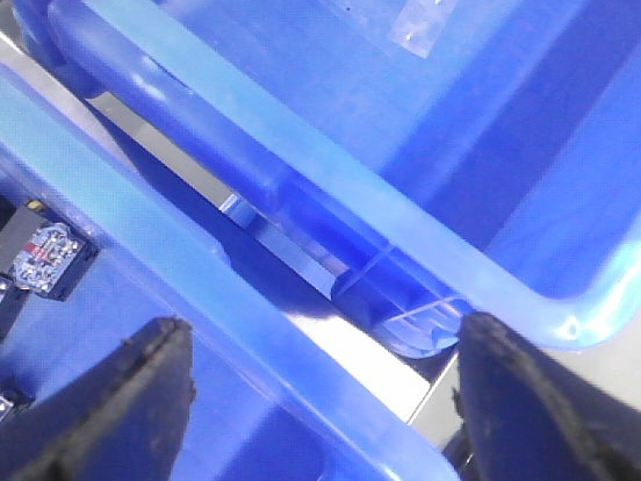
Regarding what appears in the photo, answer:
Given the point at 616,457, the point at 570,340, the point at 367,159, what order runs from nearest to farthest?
the point at 616,457
the point at 570,340
the point at 367,159

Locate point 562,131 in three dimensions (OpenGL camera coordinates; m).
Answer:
(0.157, 0.071, -0.374)

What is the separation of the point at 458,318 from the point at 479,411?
0.10 meters

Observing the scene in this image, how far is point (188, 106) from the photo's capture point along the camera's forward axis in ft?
0.65

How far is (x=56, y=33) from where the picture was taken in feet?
0.69

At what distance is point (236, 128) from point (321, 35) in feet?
0.66

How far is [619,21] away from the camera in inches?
15.76

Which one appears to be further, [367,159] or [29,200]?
[367,159]

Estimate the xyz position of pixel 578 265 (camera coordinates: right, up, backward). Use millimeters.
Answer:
(88, -8, -197)

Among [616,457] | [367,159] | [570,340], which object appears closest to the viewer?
[616,457]

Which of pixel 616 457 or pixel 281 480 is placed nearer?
pixel 616 457

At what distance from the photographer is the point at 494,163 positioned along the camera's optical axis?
364 mm

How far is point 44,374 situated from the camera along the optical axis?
0.30m

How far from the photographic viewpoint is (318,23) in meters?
0.37

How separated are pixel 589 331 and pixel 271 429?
0.18m

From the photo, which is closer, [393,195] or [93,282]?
[393,195]

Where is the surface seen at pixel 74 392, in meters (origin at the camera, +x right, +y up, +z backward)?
(-0.035, -0.022, -0.083)

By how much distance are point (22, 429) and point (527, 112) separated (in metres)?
0.36

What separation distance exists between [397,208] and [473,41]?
0.832ft

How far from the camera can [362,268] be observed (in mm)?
237

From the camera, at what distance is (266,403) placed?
0.30m

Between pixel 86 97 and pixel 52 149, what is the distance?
0.18m

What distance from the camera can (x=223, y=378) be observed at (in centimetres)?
30.8
